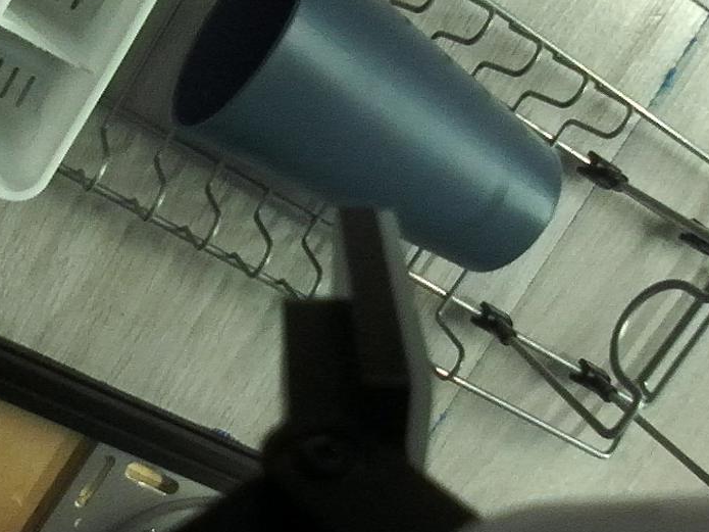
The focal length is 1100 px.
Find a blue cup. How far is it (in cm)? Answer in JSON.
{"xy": [323, 94], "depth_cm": 37.2}
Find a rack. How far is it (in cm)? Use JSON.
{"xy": [256, 228], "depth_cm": 51.1}
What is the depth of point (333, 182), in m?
0.398
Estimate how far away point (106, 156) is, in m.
0.487
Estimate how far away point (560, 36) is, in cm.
51.0
